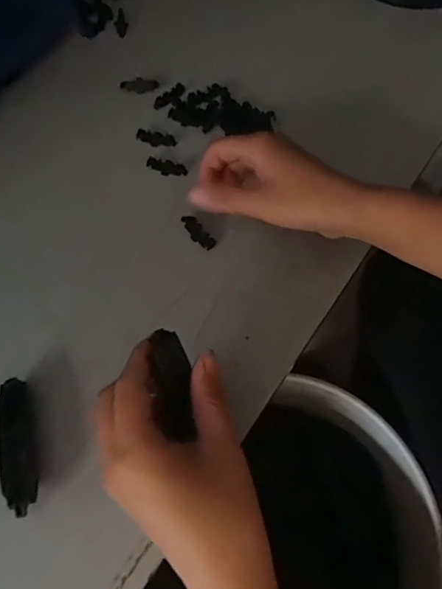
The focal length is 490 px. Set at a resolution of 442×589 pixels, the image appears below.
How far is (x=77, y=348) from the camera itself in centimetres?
34.5

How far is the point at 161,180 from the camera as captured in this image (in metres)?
0.412

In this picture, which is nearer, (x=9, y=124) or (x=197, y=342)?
(x=197, y=342)

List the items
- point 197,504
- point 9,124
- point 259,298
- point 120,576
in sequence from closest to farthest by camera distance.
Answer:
point 197,504 < point 120,576 < point 259,298 < point 9,124

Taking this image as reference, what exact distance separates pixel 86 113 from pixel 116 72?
0.059 metres

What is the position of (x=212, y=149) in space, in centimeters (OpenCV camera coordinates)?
(-0.6, -10.7, 35.1)

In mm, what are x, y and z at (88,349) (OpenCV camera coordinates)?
(-93, 39, 346)

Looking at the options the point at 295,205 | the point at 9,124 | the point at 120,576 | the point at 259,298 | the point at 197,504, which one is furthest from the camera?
the point at 9,124

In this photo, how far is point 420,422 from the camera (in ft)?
1.909

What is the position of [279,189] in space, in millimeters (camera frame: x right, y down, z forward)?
(39, -71, 324)

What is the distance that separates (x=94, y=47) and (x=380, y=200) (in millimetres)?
352

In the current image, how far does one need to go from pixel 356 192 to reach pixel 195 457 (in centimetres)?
19.6

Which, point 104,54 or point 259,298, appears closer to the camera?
point 259,298

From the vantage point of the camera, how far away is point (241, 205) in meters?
0.333

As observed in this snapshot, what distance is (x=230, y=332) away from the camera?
35.3 centimetres

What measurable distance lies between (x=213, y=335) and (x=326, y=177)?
136mm

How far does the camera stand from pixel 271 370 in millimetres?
337

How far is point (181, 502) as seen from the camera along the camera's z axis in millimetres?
228

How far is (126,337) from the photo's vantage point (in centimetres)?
35.1

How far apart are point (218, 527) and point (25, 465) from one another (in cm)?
13.8

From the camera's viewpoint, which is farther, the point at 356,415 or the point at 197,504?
the point at 356,415

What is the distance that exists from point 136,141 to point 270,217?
0.172 metres

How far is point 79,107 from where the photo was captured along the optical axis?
45.1 cm
